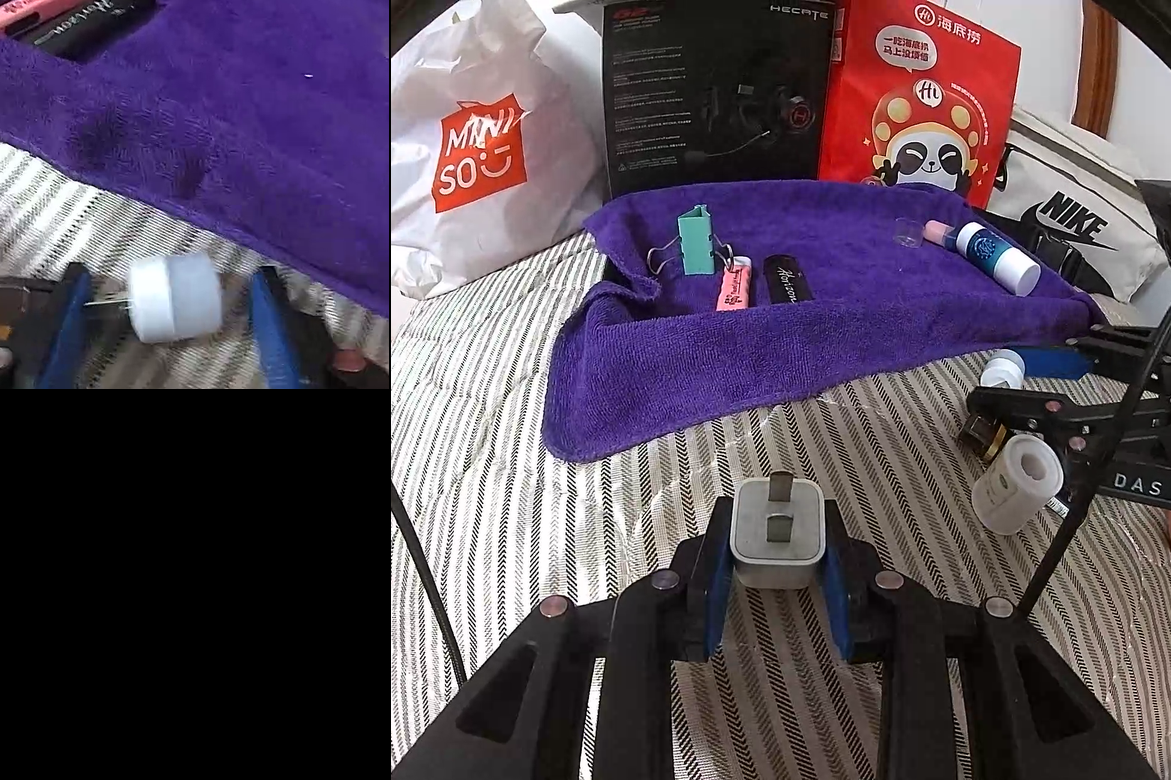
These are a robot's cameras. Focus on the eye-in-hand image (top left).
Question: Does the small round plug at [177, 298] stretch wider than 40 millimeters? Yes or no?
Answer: No.

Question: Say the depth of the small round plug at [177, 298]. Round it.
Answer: 0.10 meters.

